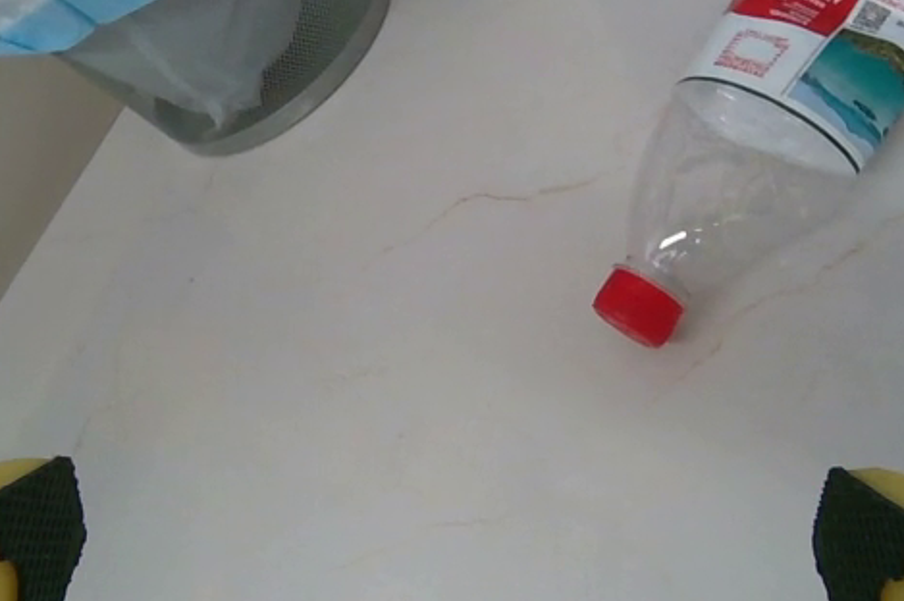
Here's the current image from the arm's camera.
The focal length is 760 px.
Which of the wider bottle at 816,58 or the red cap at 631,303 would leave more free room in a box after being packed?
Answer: the red cap
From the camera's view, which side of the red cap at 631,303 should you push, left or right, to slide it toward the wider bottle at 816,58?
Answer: left
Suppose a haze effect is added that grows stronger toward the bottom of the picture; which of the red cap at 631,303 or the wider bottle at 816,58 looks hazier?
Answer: the red cap
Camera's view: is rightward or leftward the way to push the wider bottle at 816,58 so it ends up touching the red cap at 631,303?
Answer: leftward
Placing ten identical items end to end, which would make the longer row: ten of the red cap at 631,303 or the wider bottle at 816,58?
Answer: the wider bottle
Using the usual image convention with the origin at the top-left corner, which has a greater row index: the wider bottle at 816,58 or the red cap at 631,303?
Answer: the red cap
